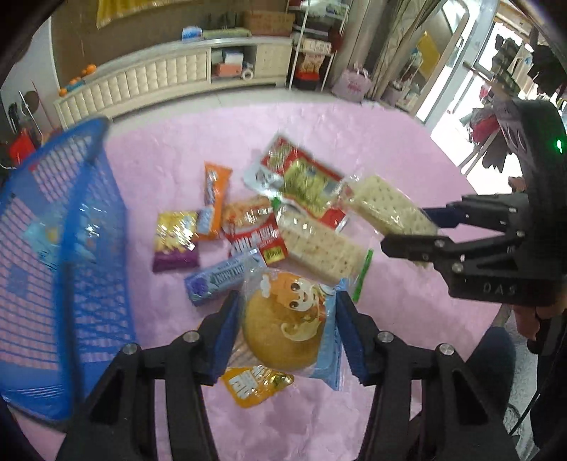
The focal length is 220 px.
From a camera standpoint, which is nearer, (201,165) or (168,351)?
(168,351)

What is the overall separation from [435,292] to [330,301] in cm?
23.0

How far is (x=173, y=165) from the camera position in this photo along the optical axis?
27.9 cm

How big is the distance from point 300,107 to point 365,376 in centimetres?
48.8

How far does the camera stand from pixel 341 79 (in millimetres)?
1362

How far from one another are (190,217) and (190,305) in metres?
0.100

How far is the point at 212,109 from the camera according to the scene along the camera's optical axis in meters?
0.368

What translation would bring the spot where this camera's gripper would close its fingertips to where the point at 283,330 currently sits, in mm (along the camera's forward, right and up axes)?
(-27, -2, -12)

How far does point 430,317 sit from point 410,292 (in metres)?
0.048

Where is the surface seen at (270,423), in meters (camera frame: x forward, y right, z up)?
(0.147, -0.016, -0.174)

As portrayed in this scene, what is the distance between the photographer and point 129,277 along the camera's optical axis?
0.191m

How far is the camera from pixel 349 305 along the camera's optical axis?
0.334 ft

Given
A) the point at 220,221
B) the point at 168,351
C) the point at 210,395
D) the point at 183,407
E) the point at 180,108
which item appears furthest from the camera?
the point at 180,108

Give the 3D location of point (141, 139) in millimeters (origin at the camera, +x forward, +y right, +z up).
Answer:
(300, -264, 179)

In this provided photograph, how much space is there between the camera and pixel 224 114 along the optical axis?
36.2cm

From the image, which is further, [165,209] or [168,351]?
[165,209]

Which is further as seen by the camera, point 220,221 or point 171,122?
point 171,122

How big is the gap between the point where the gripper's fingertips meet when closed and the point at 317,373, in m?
0.052

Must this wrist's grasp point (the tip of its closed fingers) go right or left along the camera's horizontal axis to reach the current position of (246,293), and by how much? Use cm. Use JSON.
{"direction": "left", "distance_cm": 2.2}

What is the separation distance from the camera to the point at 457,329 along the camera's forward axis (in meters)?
0.222

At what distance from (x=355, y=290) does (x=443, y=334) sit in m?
0.156

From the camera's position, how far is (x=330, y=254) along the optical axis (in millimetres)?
235

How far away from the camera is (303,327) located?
10.5 cm

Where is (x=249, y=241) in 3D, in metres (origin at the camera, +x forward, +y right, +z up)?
(0.223, -0.039, -0.004)

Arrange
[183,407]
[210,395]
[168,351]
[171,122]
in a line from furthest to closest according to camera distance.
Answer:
[171,122]
[210,395]
[168,351]
[183,407]

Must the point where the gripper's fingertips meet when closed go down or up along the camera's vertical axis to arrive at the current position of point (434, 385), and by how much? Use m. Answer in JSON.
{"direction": "down", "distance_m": 0.018}

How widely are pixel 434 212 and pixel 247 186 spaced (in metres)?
0.223
